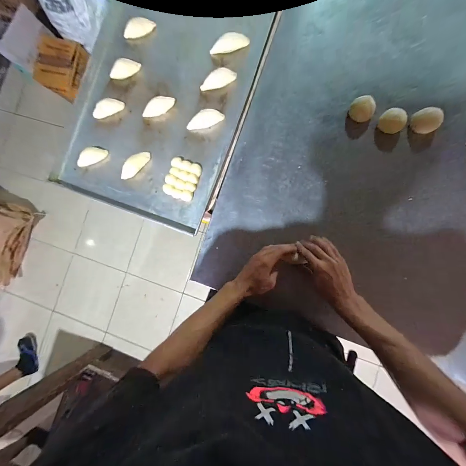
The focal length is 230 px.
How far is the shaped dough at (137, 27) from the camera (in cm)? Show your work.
Endpoints: (124, 28), (155, 28)
Real span: about 8.4 cm
Span in the image = 155 - 124 = 31 px
Depth = focal length * real span / span in the image = 230 * 8.4 / 31 = 62.3 cm
